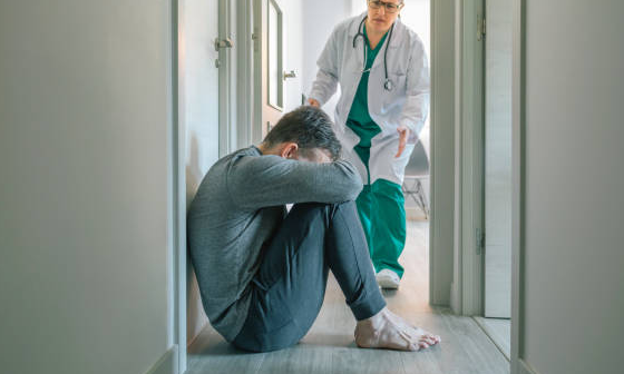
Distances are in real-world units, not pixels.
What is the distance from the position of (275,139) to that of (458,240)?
787mm

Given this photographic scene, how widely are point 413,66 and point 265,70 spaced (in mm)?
654

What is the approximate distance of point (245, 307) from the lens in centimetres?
129

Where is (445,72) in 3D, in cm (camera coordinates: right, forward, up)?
(51, 185, 43)

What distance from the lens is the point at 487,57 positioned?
167cm

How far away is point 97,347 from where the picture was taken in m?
0.79

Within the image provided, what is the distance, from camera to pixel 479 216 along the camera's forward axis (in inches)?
66.8

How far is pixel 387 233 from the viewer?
85.1 inches

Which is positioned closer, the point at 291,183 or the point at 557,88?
the point at 557,88

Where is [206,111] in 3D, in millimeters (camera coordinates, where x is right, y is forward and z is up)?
(-343, 1593, 245)

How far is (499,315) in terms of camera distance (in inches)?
66.6

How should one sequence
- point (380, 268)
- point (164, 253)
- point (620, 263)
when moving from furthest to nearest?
point (380, 268) → point (164, 253) → point (620, 263)

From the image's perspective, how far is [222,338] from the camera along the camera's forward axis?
149 centimetres

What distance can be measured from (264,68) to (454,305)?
49.5 inches

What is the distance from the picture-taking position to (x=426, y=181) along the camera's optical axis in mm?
4859

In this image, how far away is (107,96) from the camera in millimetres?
807

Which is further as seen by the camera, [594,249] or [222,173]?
[222,173]

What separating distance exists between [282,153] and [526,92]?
0.65m

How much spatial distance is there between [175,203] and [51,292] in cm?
51

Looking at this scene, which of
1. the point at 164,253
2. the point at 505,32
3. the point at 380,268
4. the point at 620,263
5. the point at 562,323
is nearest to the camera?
the point at 620,263

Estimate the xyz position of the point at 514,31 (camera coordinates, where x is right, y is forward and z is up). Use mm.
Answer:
(460, 1099, 353)

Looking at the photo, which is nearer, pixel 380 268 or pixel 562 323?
pixel 562 323

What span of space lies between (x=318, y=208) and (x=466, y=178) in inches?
26.4
